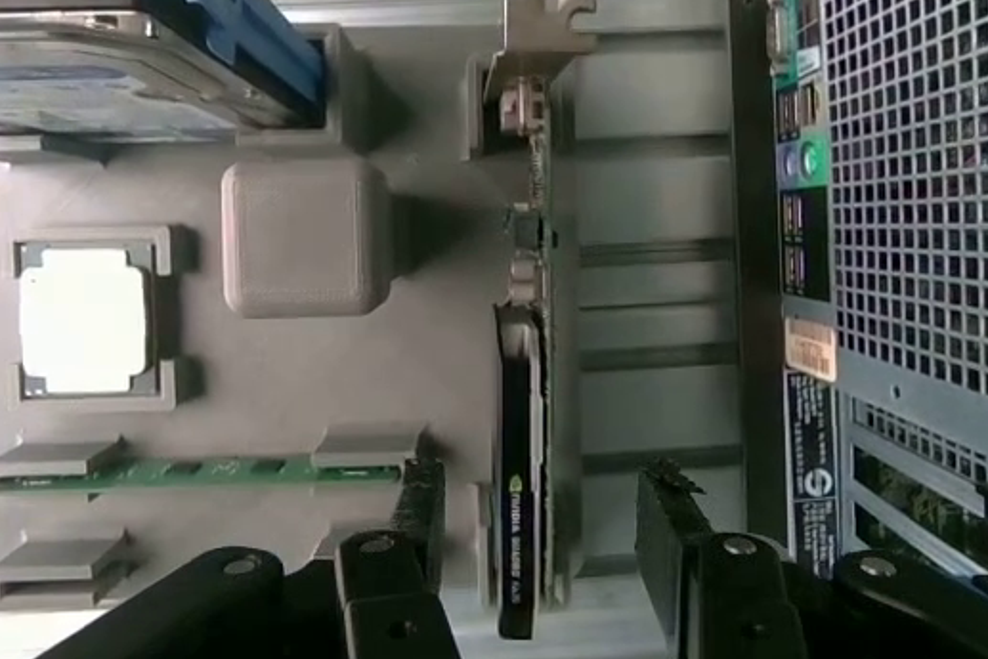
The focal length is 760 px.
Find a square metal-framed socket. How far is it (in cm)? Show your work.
Location: (98, 285)
Endpoints: (101, 228), (101, 411)
Span in pixels = 411 - 228 = 183 px
True span: about 6.4 cm
Depth = focal length * true span / span in pixels = 760 * 6.4 / 183 = 26.6 cm
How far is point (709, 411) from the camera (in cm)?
28.7
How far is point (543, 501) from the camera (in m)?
0.205
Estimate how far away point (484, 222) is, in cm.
27.8
